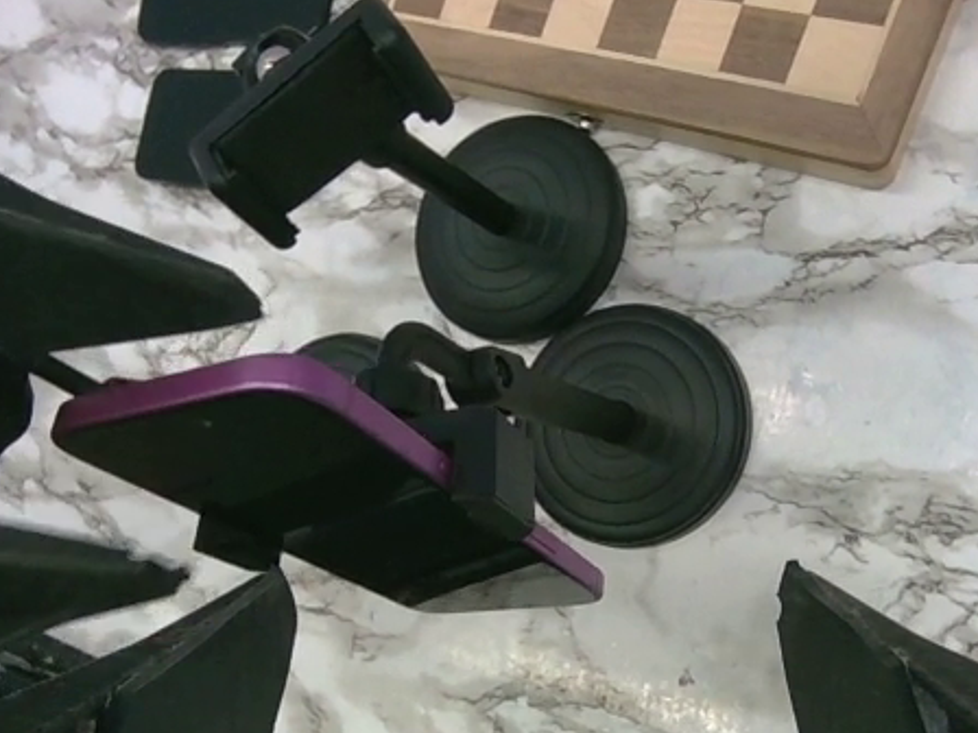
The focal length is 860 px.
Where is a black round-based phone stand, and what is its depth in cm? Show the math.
Position in the image: (647, 494)
Opposite edges: (640, 306), (640, 546)
Size in the image = 546 - 306 = 240 px
Real size ≈ 11.0 cm
Distance from the camera = focal length · real size / size in the image = 860 · 11.0 / 240 = 39.4 cm
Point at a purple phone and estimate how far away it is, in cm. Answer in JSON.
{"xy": [269, 439], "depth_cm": 17.0}
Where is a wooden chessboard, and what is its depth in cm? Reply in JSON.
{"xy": [769, 55], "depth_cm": 36.1}
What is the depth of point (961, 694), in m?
0.088
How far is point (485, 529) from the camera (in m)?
0.205
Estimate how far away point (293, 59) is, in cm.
24.4
